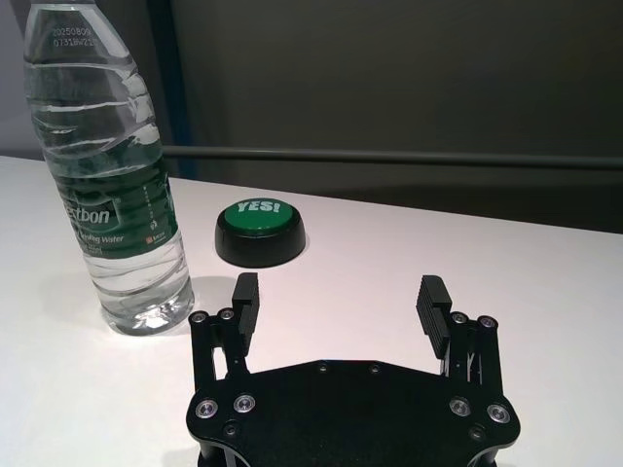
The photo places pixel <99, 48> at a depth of 7.5 inches.
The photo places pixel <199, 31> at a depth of 33.0 inches.
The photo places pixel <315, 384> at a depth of 4.2 inches.
